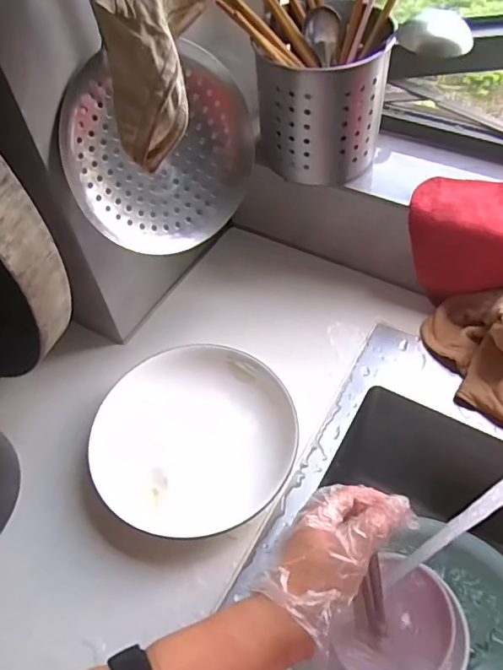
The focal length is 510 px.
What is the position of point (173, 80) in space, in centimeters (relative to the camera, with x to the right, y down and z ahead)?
(-4.8, -15.6, 31.2)

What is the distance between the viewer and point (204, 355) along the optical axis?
1.636 ft

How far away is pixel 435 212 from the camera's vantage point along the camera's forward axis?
1.621ft

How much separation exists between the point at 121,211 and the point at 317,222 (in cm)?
22.7

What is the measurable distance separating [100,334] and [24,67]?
28.3cm

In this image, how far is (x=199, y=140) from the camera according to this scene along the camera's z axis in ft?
1.458

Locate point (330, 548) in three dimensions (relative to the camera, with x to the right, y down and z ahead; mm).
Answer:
(51, 139, 332)

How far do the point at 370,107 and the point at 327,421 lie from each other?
11.70 inches

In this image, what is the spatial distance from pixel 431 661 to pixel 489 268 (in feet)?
1.235

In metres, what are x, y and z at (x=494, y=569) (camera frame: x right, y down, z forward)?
(0.244, 0.236, 0.513)

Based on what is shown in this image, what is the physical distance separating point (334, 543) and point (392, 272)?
13.56 inches

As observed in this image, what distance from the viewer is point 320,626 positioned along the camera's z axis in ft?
0.973

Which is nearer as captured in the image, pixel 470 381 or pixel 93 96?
pixel 93 96

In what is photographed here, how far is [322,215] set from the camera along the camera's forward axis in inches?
21.94

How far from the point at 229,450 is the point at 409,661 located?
260 mm

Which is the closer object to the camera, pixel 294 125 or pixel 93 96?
pixel 93 96

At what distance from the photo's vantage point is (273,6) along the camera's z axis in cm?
48.1

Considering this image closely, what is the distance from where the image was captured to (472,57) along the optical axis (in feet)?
2.028

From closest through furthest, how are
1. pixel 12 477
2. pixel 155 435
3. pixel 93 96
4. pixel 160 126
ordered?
pixel 160 126 → pixel 93 96 → pixel 12 477 → pixel 155 435

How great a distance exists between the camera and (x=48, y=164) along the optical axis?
1.229 ft

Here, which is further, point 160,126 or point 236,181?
point 236,181

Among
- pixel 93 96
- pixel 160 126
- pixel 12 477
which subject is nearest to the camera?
pixel 160 126

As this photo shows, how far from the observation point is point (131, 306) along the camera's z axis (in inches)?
21.45
